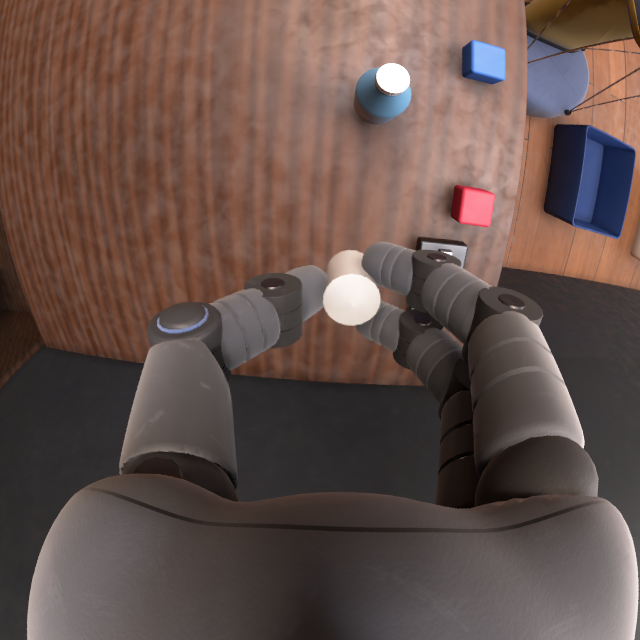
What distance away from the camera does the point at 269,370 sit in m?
0.700

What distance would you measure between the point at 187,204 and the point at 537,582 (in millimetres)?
611

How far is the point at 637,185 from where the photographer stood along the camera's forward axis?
1.009 m

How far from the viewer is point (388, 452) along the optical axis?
1.752 feet

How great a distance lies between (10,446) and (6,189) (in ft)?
2.216

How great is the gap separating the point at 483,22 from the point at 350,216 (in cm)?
44.3

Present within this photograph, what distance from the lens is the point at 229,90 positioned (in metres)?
0.400

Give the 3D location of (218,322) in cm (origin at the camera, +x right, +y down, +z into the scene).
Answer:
(-3.3, 0.1, 9.8)

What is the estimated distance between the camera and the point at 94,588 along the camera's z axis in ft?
0.064

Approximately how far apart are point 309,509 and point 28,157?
36.52 inches

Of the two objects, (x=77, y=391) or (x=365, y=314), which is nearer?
(x=365, y=314)

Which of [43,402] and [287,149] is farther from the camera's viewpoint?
[43,402]

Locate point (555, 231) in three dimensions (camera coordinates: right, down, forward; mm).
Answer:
(1254, -471, 1269)

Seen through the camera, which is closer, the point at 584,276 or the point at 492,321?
the point at 492,321

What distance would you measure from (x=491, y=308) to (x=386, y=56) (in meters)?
0.496

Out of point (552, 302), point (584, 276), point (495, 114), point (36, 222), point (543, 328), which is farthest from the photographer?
point (584, 276)

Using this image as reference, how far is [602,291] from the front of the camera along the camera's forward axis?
1.240 metres

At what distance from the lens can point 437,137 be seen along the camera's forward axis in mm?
419

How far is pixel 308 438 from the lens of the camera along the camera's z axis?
0.564m

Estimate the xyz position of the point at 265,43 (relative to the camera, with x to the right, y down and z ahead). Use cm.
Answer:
(-8.8, -44.7, 35.4)

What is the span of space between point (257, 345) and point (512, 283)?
145.4cm

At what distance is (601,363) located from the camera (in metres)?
0.722

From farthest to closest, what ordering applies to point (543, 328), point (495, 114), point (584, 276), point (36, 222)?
1. point (584, 276)
2. point (543, 328)
3. point (36, 222)
4. point (495, 114)
